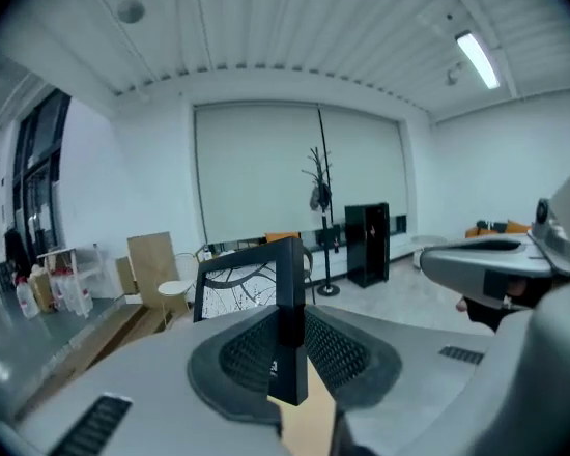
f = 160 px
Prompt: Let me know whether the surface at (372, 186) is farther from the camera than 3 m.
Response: No.

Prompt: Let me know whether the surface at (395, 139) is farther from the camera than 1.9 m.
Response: Yes.

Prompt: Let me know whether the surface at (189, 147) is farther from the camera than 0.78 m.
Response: Yes.

